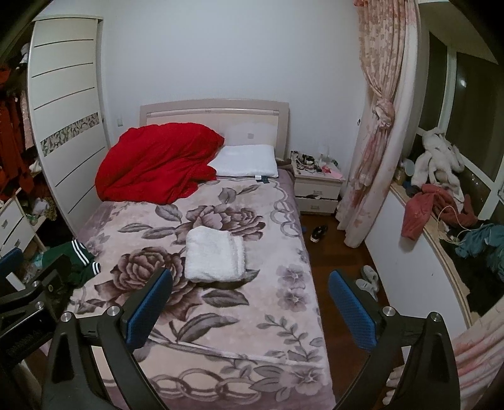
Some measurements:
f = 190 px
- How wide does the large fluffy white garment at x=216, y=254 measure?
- 23.9 centimeters
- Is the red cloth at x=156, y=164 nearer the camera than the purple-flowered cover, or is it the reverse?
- the purple-flowered cover
